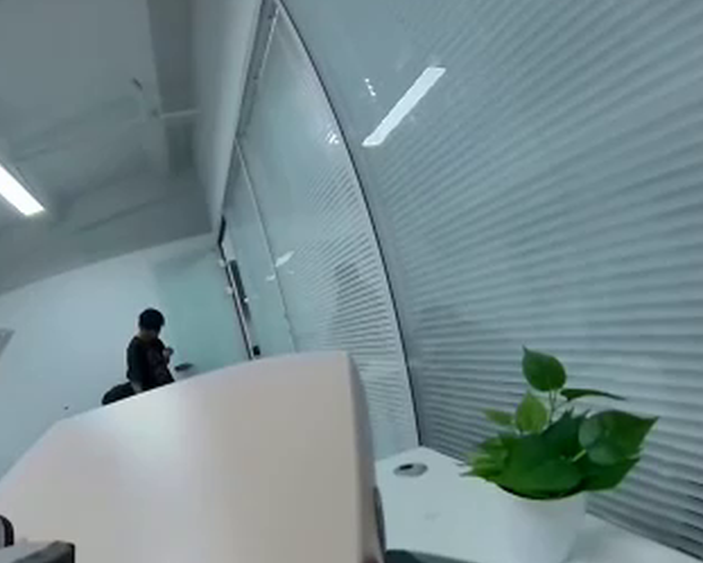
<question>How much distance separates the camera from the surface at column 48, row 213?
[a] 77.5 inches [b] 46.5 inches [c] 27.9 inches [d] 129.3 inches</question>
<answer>[d] 129.3 inches</answer>
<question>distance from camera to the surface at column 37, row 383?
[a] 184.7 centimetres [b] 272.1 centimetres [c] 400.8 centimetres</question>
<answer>[b] 272.1 centimetres</answer>
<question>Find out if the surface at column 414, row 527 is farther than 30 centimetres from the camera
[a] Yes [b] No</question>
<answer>[a] Yes</answer>
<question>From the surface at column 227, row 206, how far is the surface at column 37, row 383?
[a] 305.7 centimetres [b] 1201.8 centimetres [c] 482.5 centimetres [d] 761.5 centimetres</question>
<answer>[a] 305.7 centimetres</answer>
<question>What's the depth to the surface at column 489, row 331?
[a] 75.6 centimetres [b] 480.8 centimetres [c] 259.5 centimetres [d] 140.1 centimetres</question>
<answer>[a] 75.6 centimetres</answer>
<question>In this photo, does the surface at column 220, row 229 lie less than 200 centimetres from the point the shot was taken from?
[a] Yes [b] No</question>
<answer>[b] No</answer>
